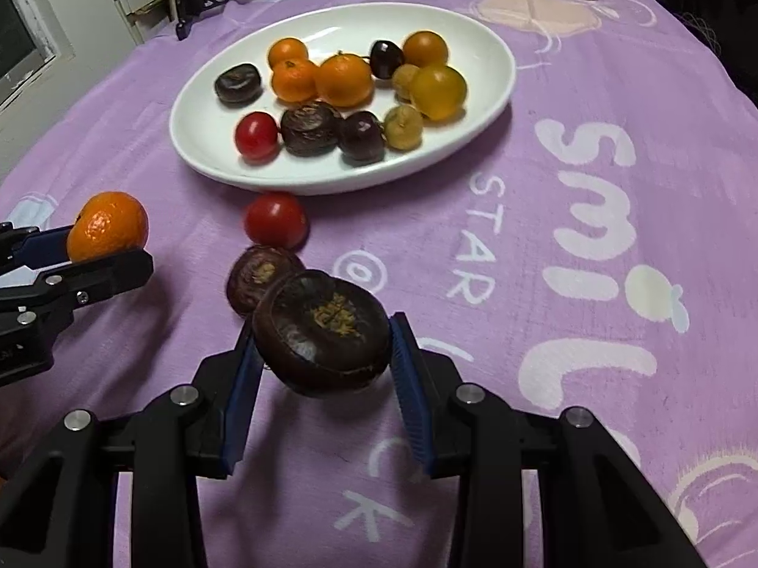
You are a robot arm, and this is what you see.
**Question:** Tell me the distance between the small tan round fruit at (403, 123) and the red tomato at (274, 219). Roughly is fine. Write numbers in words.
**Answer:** Four inches.

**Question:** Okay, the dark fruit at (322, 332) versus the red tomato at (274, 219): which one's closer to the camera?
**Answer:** The dark fruit.

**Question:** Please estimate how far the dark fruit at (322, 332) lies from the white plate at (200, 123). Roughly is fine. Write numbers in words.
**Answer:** Nine inches.

